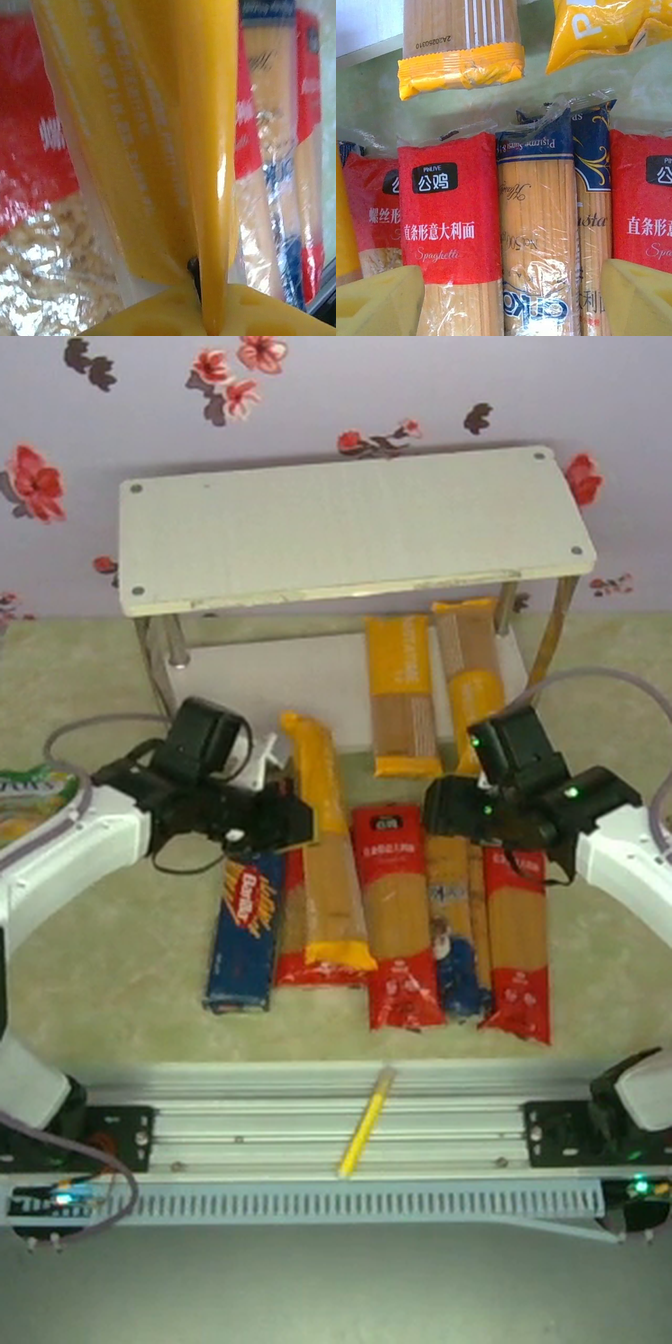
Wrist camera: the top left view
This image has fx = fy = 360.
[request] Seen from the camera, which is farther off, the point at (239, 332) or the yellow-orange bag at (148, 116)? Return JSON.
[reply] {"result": "yellow-orange bag at (148, 116)"}
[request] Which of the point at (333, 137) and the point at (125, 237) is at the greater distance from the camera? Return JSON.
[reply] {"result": "point at (333, 137)"}
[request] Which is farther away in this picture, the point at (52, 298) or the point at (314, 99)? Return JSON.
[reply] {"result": "point at (314, 99)"}
